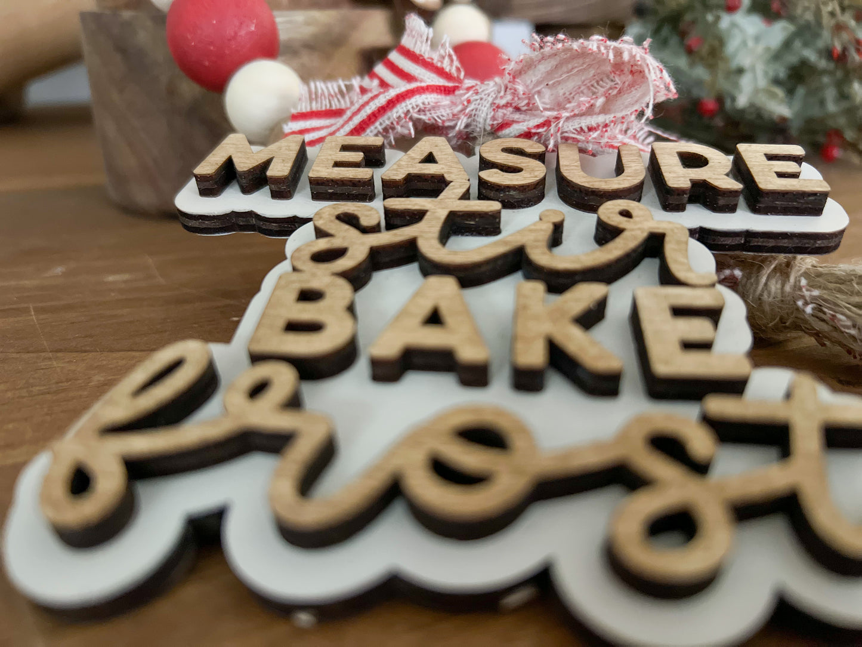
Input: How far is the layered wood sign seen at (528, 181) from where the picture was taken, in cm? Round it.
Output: approximately 14 cm
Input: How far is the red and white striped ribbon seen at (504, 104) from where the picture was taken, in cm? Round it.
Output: approximately 16 cm
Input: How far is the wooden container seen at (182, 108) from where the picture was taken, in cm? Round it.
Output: approximately 18 cm
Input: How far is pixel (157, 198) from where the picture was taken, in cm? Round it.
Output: approximately 19 cm
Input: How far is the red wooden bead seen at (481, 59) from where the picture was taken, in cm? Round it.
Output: approximately 18 cm
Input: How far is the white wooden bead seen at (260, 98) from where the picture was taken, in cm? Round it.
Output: approximately 16 cm
